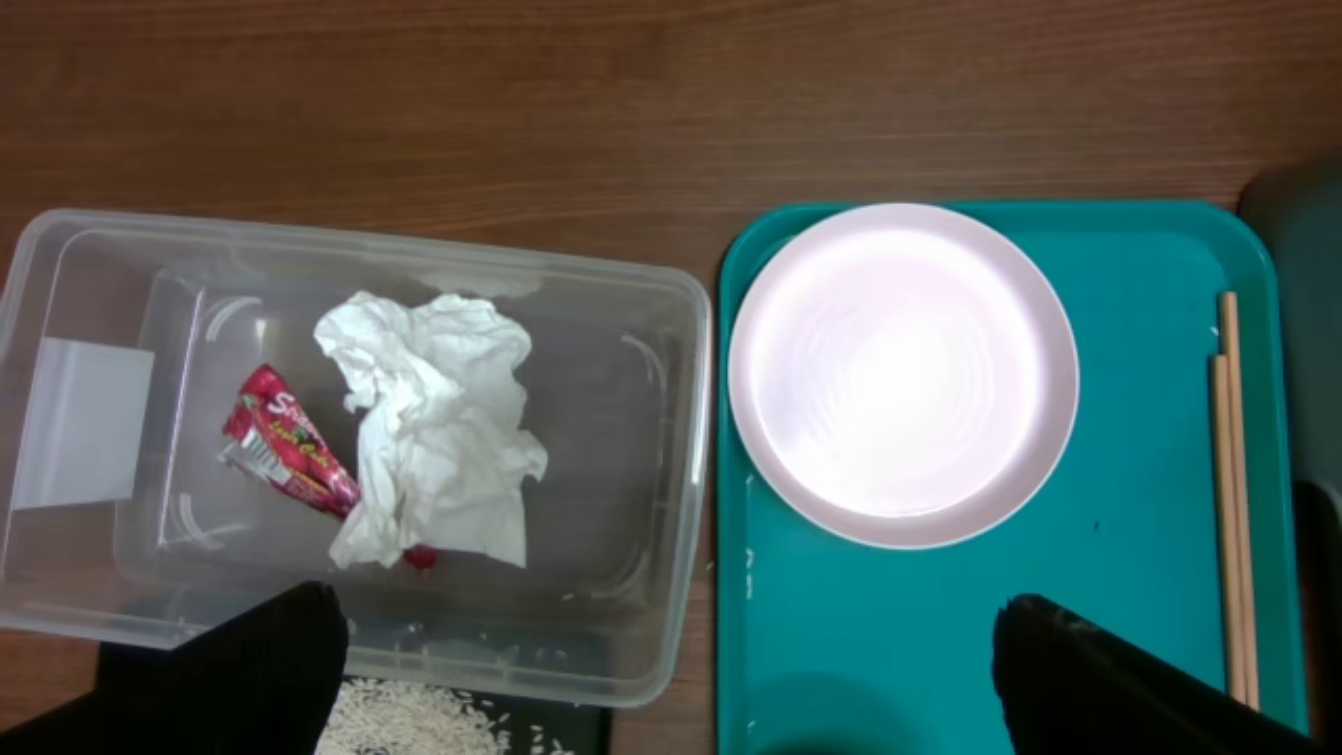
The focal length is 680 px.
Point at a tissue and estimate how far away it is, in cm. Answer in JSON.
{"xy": [426, 357], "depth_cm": 34.9}
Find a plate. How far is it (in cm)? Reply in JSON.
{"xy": [906, 374], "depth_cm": 38.4}
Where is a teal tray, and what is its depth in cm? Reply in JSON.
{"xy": [854, 630], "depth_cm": 37.3}
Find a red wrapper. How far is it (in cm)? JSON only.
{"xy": [277, 449], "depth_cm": 35.2}
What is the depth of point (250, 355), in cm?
39.5
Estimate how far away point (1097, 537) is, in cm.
37.3
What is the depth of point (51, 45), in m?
0.43
